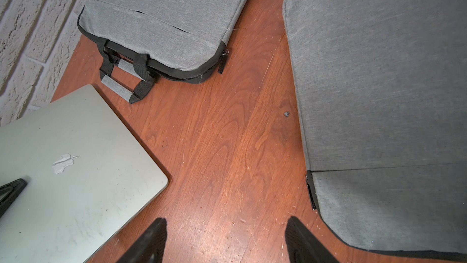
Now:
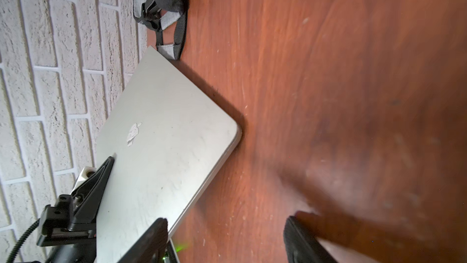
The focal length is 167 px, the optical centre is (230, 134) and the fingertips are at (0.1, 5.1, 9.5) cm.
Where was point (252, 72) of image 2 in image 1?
[190, 149]
